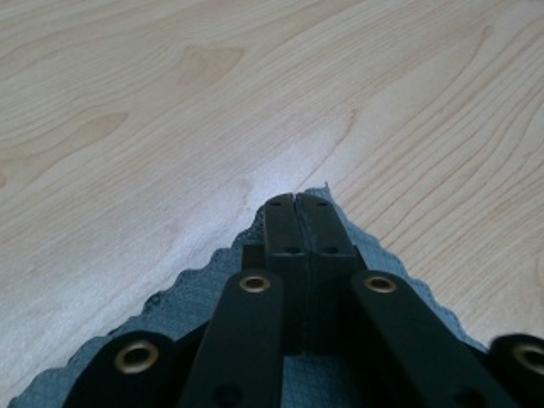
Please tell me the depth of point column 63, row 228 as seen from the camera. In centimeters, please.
Roughly 13.1 centimeters.
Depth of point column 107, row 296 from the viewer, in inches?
Point column 107, row 296 sits about 4.8 inches away.
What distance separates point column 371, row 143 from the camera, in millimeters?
The camera is 167 millimeters from point column 371, row 143.
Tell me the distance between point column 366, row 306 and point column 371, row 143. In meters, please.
Somewhere around 0.113 meters.
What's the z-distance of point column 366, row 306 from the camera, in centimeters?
Maybe 6.7 centimeters.
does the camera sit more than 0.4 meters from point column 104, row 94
no
